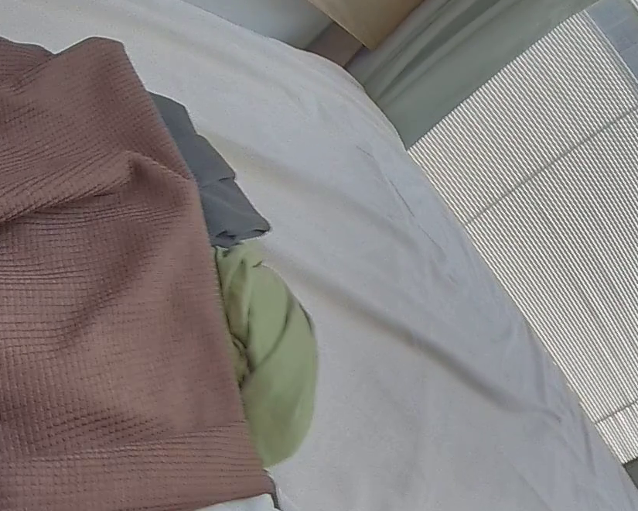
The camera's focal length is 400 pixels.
Which of the spot at pixel x=164, y=240 and the spot at pixel x=530, y=25 is at the greater distance from the camera?
Answer: The spot at pixel x=530, y=25
Looking at this photo, what's the depth of the spot at pixel x=445, y=72, in mm?
Answer: Roughly 980 mm
Compared to the spot at pixel x=212, y=131, how much farther from the lens is the spot at pixel x=518, y=398, in mm?
Answer: Roughly 124 mm
